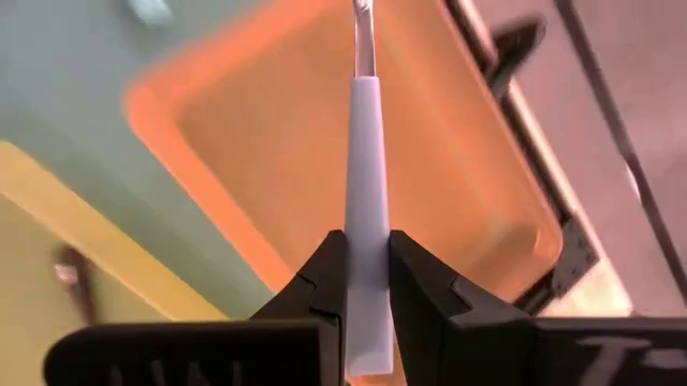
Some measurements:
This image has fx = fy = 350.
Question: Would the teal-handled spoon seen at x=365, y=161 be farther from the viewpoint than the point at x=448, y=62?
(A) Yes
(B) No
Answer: (B) No

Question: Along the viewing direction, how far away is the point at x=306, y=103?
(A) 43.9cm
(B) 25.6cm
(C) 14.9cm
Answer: (B) 25.6cm

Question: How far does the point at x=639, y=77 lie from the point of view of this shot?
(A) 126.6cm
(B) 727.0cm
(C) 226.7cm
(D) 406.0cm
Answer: (A) 126.6cm

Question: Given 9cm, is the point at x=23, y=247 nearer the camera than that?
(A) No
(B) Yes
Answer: (A) No

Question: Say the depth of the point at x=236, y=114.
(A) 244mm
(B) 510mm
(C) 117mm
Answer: (A) 244mm

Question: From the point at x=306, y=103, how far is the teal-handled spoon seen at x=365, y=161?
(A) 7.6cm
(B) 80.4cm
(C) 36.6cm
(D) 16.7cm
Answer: (D) 16.7cm

